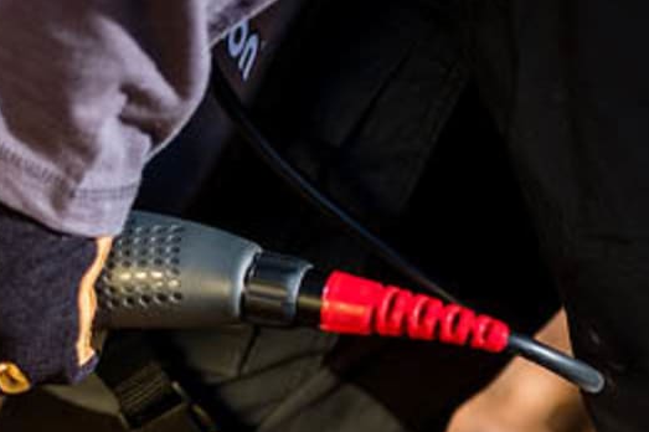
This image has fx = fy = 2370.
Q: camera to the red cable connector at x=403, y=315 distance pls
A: 71.1 centimetres
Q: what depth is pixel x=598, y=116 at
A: 68.9 centimetres
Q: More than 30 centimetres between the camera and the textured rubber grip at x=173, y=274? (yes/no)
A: Yes
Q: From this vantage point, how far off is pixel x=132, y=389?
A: 83.7 centimetres
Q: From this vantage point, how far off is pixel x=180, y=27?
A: 63.7 centimetres
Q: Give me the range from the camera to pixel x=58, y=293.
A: 69.3 centimetres
